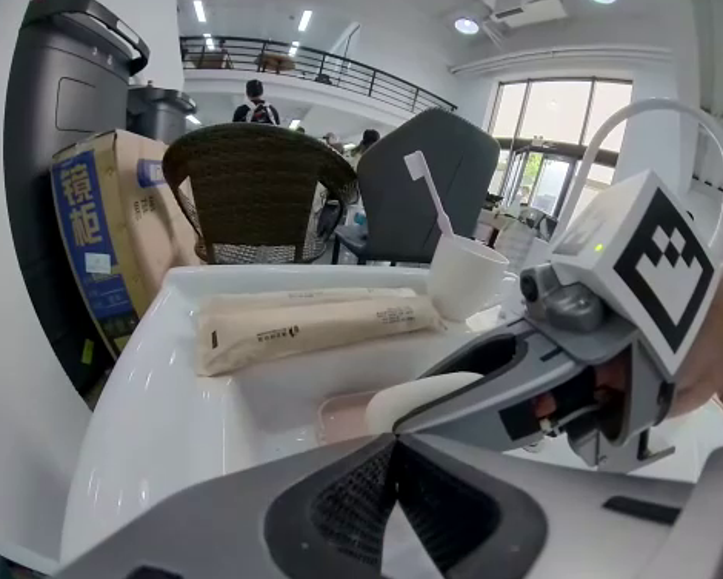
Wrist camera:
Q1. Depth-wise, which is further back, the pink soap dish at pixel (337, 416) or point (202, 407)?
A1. the pink soap dish at pixel (337, 416)

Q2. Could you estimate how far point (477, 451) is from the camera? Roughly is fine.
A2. 7 cm

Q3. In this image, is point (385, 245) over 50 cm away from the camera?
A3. yes

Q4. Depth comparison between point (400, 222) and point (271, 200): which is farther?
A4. point (400, 222)

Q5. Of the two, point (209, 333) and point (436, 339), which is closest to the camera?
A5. point (209, 333)

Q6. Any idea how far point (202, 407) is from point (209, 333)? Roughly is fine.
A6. 5 cm

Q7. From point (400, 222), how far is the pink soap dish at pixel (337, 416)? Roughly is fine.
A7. 59 cm

